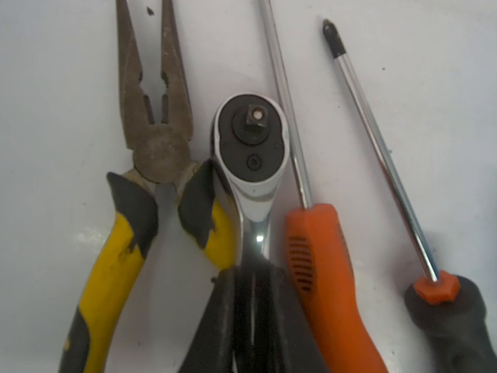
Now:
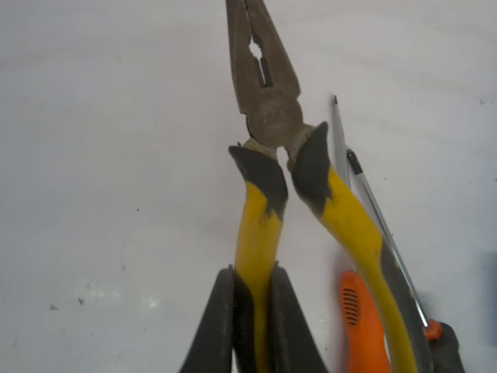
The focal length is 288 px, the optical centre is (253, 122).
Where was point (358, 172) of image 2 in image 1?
[339, 54]
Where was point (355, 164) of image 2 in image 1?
[334, 41]
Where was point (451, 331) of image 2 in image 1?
[474, 289]
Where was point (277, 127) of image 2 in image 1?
moved
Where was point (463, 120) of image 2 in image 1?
out of view
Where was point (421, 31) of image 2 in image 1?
out of view
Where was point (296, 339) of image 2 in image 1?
on the gripper
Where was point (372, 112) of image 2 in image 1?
out of view
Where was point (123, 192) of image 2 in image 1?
out of view
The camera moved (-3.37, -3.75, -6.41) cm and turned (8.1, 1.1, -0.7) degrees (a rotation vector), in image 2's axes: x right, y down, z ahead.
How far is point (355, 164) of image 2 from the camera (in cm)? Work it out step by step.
Match in image 1: (334, 41)
Lens distortion: small, but non-square pixels can throw off triangulation
Depth by eye ~ 18.3 cm
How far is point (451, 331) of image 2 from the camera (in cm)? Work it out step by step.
Match in image 1: (474, 289)
Lens distortion: small, but non-square pixels can throw off triangulation
Depth by eye ~ 15.7 cm
